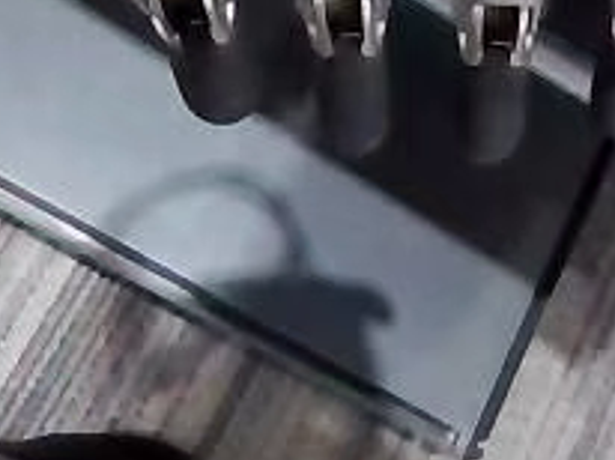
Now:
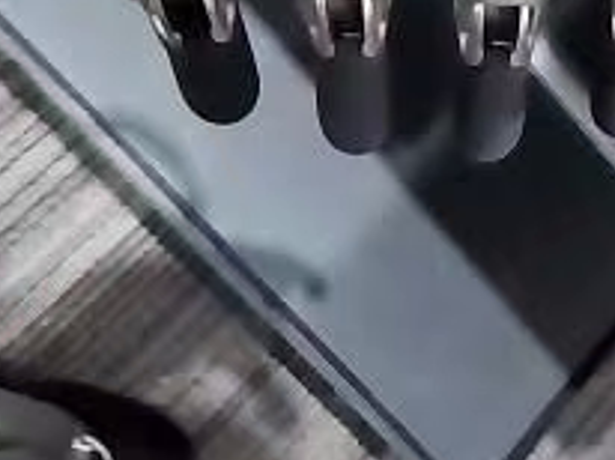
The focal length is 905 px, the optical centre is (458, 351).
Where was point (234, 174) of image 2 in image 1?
[128, 178]
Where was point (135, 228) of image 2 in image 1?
[74, 269]
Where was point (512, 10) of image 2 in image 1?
on the gripper
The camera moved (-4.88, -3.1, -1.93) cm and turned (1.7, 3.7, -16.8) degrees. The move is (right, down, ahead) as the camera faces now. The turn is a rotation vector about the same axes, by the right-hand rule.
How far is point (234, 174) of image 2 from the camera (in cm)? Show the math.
Match in image 1: (128, 178)
Lens distortion: small
Without the rotation = (128, 178) rotated by (-1.7, -3.7, 16.8) degrees = (126, 104)
Disparity in x = 126 − 234 = -108 px
Pixels from centre = 126 − 458 = -332 px
Depth = (focal length × move right − pixels from centre × move ahead) / disparity = (905 × (-4.88) − (-332) × (-1.93)) / (-108) = (-4416.4 − 640.76) / (-108) = -5057.16 / (-108) = 46.8 cm
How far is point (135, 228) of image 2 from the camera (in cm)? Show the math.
Match in image 1: (74, 269)
Lens distortion: small
Without the rotation = (74, 269) rotated by (-1.7, -3.7, 16.8) degrees = (43, 175)
Disparity in x = 43 − 135 = -92 px
Pixels from centre = 43 − 458 = -415 px
Depth = (focal length × move right − pixels from centre × move ahead) / disparity = (905 × (-4.88) − (-415) × (-1.93)) / (-92) = (-4416.4 − 800.95) / (-92) = -5217.35 / (-92) = 56.7 cm
